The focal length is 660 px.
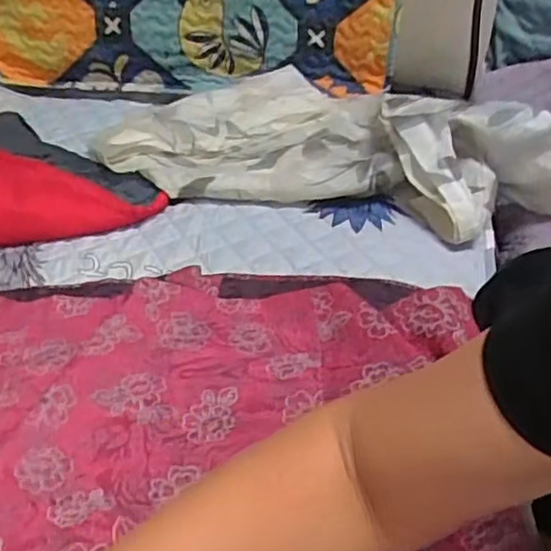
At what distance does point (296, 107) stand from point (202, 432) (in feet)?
1.81

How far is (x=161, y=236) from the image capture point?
0.71m

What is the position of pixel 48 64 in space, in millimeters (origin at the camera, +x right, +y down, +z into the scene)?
(-385, -357, 1117)

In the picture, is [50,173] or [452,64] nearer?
[50,173]

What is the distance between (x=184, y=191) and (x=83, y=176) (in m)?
0.12

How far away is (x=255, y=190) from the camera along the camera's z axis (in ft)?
2.49

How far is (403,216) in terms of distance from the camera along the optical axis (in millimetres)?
753

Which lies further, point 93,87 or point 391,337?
point 93,87

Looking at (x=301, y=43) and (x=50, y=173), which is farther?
(x=301, y=43)

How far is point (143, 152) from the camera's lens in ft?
2.60

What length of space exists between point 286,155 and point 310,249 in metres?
0.16

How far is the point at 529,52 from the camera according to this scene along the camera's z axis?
1137mm

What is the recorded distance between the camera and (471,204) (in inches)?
28.39

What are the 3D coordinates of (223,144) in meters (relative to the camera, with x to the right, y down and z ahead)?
(-0.067, -0.168, 0.855)

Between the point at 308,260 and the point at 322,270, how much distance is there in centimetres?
2.0

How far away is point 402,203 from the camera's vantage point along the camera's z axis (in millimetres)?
765

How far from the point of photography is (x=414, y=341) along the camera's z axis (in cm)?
56.4

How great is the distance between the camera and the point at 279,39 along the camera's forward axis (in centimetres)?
103.0

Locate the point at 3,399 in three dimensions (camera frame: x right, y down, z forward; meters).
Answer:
(-0.223, 0.101, 0.522)

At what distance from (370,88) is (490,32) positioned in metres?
0.19

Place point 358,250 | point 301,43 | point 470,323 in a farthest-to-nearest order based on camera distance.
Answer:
point 301,43 → point 358,250 → point 470,323

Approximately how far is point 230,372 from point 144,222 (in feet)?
0.83

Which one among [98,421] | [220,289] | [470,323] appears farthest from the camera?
[220,289]
